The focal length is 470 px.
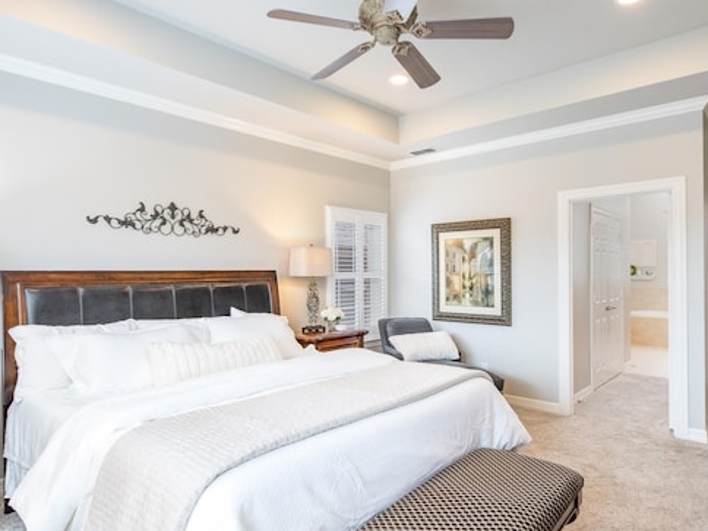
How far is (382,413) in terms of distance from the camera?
2196 mm

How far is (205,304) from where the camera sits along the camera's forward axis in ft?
12.4

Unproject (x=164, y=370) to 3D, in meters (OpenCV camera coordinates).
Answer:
(-1.08, 0.60, 2.75)

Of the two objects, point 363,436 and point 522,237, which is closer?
point 363,436

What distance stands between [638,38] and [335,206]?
3015mm

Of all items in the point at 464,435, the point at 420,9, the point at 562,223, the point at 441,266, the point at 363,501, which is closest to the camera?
the point at 363,501

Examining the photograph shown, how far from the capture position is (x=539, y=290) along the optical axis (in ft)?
14.8

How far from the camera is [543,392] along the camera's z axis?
14.8 feet

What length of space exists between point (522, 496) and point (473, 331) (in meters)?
3.19

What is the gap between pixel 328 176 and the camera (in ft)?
16.4

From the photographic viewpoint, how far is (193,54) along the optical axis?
3.28 metres

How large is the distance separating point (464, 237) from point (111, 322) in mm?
3389

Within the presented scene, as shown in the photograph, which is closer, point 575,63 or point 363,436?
point 363,436

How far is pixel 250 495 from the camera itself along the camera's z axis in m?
1.54

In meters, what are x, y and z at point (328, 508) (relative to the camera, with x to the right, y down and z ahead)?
(-0.09, 0.87, 1.70)

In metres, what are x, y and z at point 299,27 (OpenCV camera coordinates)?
(-0.36, -1.60, 3.16)

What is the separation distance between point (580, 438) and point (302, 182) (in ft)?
11.2

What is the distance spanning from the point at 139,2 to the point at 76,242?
5.31 feet

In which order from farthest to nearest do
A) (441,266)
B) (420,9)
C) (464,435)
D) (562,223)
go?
1. (441,266)
2. (562,223)
3. (420,9)
4. (464,435)

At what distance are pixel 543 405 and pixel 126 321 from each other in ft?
12.2

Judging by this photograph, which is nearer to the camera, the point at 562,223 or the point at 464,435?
the point at 464,435

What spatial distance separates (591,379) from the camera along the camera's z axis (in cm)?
515

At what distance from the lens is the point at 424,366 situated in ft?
9.94
